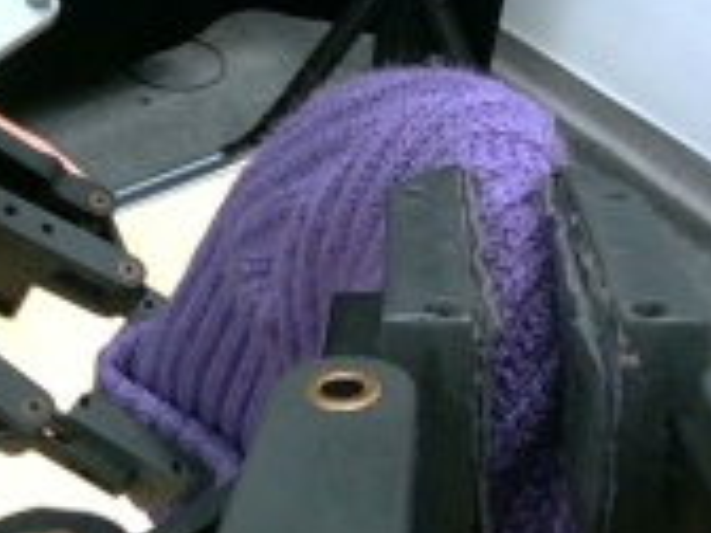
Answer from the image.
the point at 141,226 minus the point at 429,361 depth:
0.6 meters
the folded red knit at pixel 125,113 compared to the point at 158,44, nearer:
no folded red knit in this image
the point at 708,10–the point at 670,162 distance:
0.3 meters
